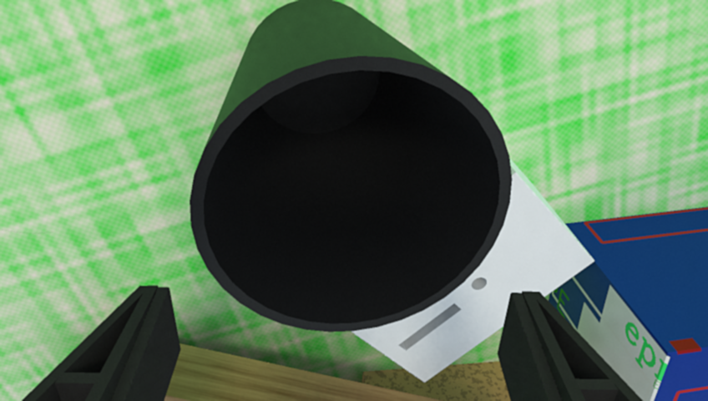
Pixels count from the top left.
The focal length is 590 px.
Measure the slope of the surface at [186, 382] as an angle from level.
90 degrees.

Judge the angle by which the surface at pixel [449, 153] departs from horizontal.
83 degrees.

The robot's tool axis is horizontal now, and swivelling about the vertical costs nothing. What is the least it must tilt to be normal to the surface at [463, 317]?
90 degrees.

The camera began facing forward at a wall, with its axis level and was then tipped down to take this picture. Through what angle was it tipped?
57 degrees.

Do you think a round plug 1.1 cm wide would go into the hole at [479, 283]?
No.

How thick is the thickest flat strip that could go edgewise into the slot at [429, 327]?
0.5 cm.

